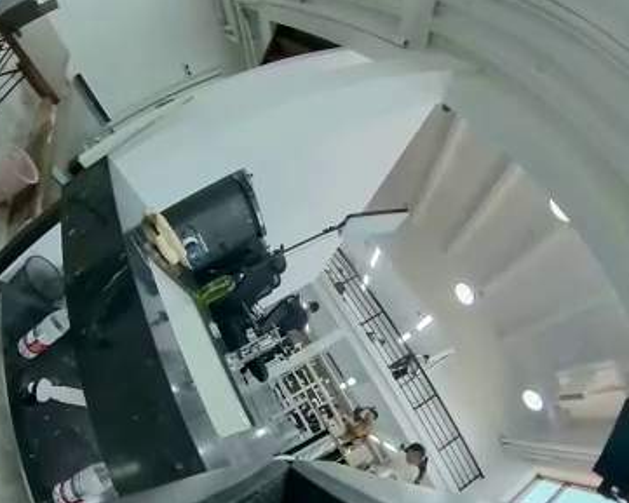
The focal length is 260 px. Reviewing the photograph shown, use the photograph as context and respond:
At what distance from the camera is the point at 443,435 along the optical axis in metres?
4.52

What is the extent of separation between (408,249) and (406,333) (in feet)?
6.92

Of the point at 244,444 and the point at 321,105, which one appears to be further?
the point at 321,105

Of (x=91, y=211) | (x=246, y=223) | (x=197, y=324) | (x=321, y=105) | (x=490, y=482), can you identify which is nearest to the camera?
(x=91, y=211)

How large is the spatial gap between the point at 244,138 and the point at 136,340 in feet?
4.23

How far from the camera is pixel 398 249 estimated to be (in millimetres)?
6795

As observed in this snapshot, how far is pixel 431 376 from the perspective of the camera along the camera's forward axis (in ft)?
17.16

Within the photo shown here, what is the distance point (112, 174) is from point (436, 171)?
6621mm

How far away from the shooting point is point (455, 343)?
5.47m

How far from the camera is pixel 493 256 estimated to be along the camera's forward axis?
537.0cm

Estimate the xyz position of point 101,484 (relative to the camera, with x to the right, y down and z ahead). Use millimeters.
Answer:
(-484, 494, 319)

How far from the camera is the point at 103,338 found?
1.087ft

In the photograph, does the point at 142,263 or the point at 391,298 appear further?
the point at 391,298

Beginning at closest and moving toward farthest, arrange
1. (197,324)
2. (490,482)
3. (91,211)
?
(91,211) < (197,324) < (490,482)

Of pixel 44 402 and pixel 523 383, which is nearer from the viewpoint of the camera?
pixel 44 402

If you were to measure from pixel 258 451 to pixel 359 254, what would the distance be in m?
6.71

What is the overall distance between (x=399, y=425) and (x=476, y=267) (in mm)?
3983

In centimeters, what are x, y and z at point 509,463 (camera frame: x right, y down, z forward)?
(476.1, 444.6, 405.2)

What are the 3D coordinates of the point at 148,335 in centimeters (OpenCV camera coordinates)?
(-25.0, 11.5, 33.5)

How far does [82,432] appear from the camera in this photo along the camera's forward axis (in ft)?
1.43

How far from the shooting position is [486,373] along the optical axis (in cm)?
505.8

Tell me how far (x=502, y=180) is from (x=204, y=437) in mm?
6253

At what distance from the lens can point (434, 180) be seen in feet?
20.17
